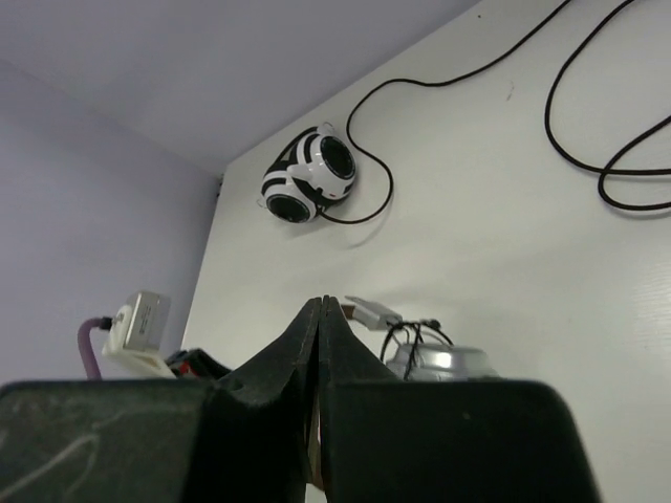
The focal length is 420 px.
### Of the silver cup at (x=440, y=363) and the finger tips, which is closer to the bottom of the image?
The silver cup at (x=440, y=363) is closer to the bottom edge than the finger tips.

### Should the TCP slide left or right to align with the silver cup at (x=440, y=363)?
Right, I think.

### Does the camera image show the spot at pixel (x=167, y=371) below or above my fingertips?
The spot at pixel (x=167, y=371) appears below the fingertips in the camera image.

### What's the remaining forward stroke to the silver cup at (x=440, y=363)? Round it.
About 0.03 metres.

